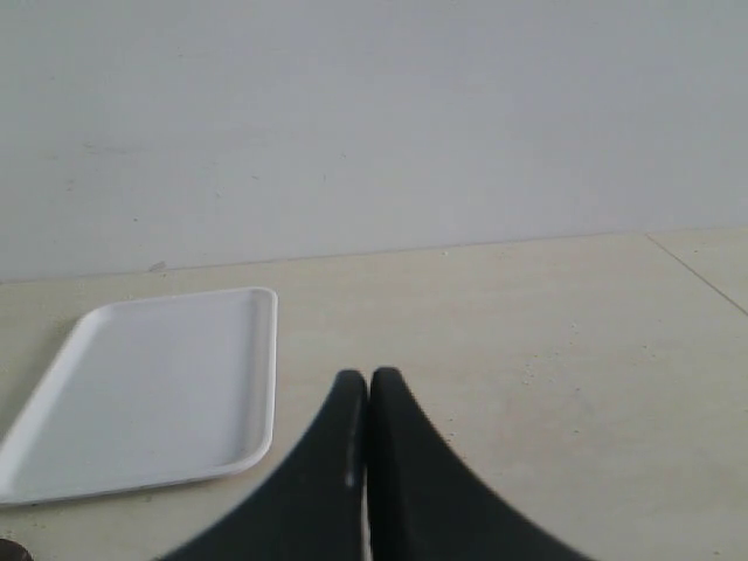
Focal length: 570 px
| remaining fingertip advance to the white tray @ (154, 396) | 30.0 centimetres |
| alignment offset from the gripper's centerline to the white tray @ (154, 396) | left: 17.1 centimetres; down: 19.8 centimetres |
